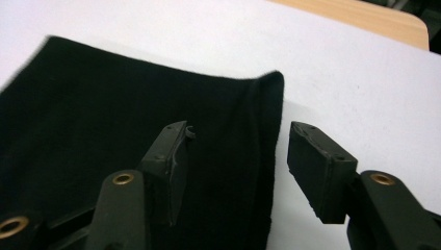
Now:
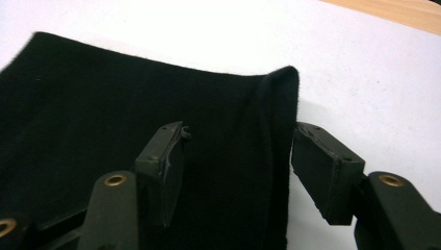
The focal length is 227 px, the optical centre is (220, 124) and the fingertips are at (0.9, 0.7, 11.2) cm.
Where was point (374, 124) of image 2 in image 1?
[353, 124]
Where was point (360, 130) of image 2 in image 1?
[340, 130]
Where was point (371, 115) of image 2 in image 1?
[351, 116]
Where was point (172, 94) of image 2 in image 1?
[172, 94]
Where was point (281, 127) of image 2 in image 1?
[268, 124]
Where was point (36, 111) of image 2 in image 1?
[49, 107]
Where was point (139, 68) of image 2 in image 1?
[144, 70]
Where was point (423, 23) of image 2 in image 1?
[402, 35]
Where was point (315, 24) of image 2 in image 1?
[303, 33]
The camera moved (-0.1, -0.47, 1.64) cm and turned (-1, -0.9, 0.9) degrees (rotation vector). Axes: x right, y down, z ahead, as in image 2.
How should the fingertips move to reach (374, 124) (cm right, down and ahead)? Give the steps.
Same point in image 1: (353, 124)
Lens distortion: small
With the camera's turn undone = (353, 124) rotated by (1, 0.9, -0.9) degrees = (358, 118)
Parallax in x = 358 - 374 = -16 px
Pixels from centre = 358 - 220 = 138 px
Depth = (focal length * move right - pixels from centre * move ahead) / parallax = (227 * (-0.1) - 138 * 1.64) / (-16) = (-22.7 - 226.32) / (-16) = -249.02 / (-16) = 15.6 cm
Right of the camera ≈ 10.8 cm
Down from the camera ≈ 0.0 cm
Offset = (right, down, depth) - fingertips = (10.8, 0.0, 15.6) - (0.9, 0.7, 11.2) = (9.9, -0.7, 4.4) cm
Would the fingertips close on that exact spot? no
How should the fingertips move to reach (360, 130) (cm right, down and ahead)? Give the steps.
Same point in image 1: (340, 130)
Lens distortion: small
With the camera's turn undone = (340, 130) rotated by (1, 0.9, -0.9) degrees = (345, 124)
Parallax in x = 345 - 360 = -15 px
Pixels from centre = 345 - 220 = 125 px
Depth = (focal length * move right - pixels from centre * move ahead) / parallax = (227 * (-0.1) - 125 * 1.64) / (-15) = (-22.7 - 205) / (-15) = -227.7 / (-15) = 15.2 cm
Right of the camera = (x - centre x) * depth / focal length = (360 - 220) * 15.2 / 227 = 9.4 cm
Down from the camera = (y - centre y) * depth / focal length = (130 - 124) * 15.2 / 227 = 0.4 cm
Offset = (right, down, depth) - fingertips = (9.4, 0.4, 15.2) - (0.9, 0.7, 11.2) = (8.5, -0.3, 4.0) cm
Would the fingertips close on that exact spot? no
